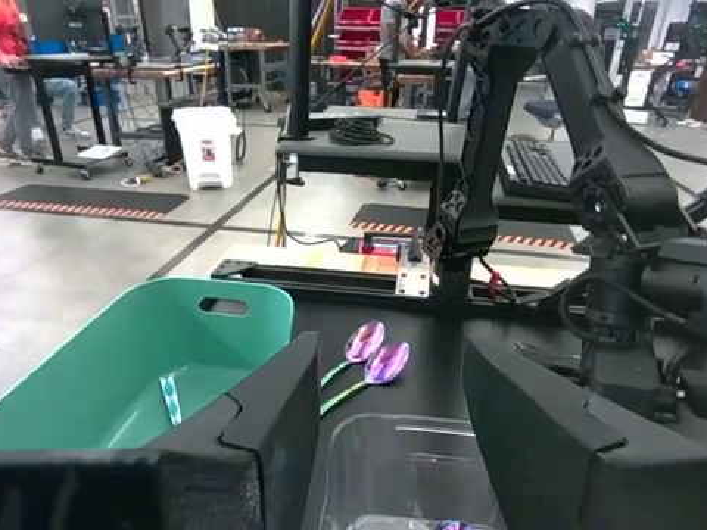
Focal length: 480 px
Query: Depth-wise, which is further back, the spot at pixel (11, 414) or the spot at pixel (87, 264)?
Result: It would be the spot at pixel (87, 264).
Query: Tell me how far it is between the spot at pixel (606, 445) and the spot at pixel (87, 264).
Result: Around 303.5 centimetres, point to point.
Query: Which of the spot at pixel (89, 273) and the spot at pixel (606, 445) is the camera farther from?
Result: The farther one is the spot at pixel (89, 273).
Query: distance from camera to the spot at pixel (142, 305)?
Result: Roughly 52.1 centimetres from the viewpoint.
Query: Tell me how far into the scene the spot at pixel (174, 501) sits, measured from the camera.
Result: I'd estimate 3.5 centimetres.
